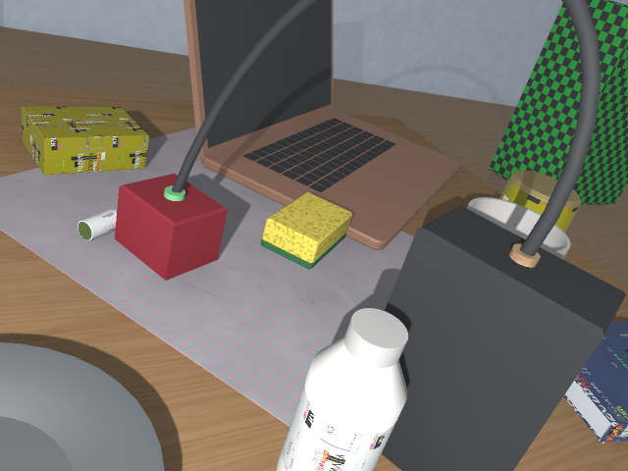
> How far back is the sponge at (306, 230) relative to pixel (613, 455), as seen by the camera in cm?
Just about 10.7 cm.
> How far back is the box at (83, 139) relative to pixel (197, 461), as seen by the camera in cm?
Just about 22.9 cm.
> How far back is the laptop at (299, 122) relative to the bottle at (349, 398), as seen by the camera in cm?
Just about 56.5 cm.
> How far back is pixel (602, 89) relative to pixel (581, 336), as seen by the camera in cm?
Just about 206.9 cm.
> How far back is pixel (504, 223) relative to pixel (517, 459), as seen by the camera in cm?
Just about 20.8 cm.
